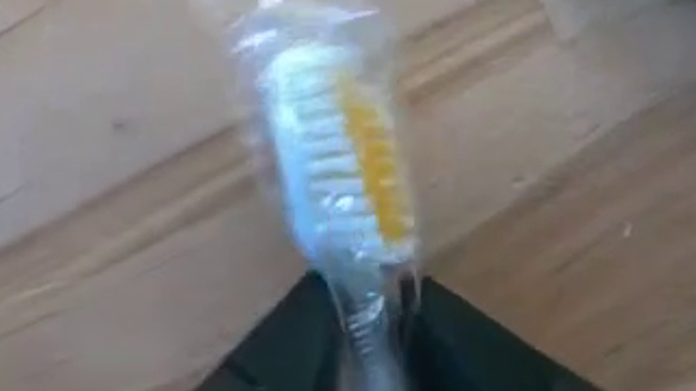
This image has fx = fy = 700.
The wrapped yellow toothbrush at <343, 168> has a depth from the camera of 92 mm.
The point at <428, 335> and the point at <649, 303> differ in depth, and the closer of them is the point at <428, 335>.
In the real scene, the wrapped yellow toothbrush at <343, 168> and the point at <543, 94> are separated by 32 mm, point to point.
